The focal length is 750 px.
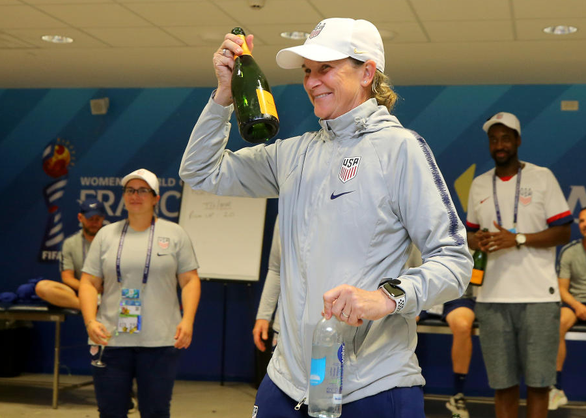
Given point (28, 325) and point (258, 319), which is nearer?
point (258, 319)

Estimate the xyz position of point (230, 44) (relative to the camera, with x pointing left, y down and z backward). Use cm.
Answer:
(16, -42, -189)

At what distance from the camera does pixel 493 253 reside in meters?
4.39

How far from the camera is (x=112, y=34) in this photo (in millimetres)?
5855

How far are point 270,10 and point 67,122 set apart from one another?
3.80 meters

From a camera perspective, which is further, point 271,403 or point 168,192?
point 168,192

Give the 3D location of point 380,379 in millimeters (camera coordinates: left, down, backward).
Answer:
(-197, 383, -1677)

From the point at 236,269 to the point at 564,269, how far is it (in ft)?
9.82

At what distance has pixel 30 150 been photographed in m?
8.18

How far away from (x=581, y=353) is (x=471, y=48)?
119 inches

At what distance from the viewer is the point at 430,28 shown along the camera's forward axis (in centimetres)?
543

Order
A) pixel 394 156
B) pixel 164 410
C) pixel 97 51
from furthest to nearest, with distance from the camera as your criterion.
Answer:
pixel 97 51
pixel 164 410
pixel 394 156

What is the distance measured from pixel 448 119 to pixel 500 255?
126 inches

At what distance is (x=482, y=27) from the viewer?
211 inches

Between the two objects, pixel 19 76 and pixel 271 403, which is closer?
pixel 271 403

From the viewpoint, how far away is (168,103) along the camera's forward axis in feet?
26.0

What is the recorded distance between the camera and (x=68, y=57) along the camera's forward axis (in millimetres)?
6650

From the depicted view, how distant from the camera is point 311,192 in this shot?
1.82m

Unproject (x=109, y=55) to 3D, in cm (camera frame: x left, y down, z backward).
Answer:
(160, -134, -654)

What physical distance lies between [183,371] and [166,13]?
13.0ft

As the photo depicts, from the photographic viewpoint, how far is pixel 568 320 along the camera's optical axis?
5.77 m

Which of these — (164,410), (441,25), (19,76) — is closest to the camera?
(164,410)

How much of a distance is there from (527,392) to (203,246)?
382 centimetres
